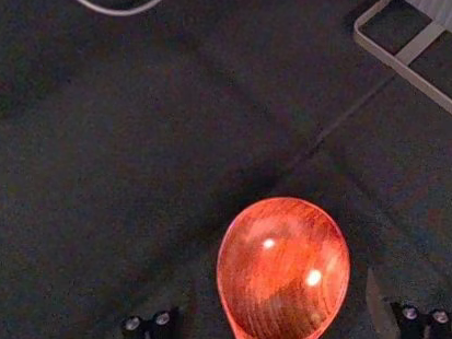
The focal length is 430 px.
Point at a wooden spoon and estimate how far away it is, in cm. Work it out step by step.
Pixel: (282, 266)
Edge pixels: (219, 289), (348, 276)
Size in the image = sqrt((348 - 219)**2 + (289 - 276)**2) = 130 px
Actual size ~ 5.9 cm
Distance = focal length * actual size / size in the image = 430 * 5.9 / 130 = 19.5 cm
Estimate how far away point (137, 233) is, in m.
0.24
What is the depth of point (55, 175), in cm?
25.3
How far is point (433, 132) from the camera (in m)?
0.25
